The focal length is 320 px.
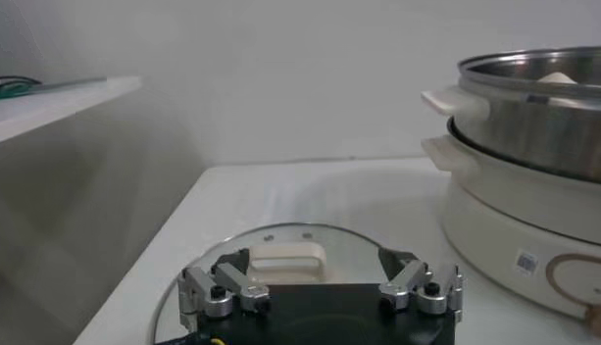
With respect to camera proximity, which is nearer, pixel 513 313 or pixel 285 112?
pixel 513 313

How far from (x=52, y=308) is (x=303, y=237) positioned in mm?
924

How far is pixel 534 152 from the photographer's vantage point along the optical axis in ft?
0.90

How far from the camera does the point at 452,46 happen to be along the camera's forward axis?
60.0cm

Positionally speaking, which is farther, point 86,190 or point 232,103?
point 86,190

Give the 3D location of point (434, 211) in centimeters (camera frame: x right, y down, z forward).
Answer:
(20.7, 6.0, 49.7)

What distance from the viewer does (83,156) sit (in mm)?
716

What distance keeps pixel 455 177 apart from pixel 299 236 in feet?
0.70

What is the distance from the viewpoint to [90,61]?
634mm

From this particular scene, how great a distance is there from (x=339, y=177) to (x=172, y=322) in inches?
15.20

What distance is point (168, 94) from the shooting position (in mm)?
656

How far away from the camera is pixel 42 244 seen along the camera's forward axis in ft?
2.69

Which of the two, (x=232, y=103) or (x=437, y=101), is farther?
(x=232, y=103)

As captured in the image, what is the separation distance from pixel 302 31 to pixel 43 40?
503 millimetres

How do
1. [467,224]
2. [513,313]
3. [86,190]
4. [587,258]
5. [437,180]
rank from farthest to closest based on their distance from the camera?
[86,190]
[437,180]
[467,224]
[513,313]
[587,258]

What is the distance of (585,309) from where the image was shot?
0.29 m

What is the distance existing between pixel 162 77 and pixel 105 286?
0.62m

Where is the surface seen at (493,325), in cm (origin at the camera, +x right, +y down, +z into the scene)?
(18.7, 14.9, 30.8)

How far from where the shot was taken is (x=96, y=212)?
775mm

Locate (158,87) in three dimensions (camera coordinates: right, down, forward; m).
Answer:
(-0.288, -0.172, 0.651)

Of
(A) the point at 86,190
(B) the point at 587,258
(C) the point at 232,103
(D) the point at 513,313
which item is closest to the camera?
(B) the point at 587,258

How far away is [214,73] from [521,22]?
575 millimetres

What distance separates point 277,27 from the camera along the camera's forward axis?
59.7cm
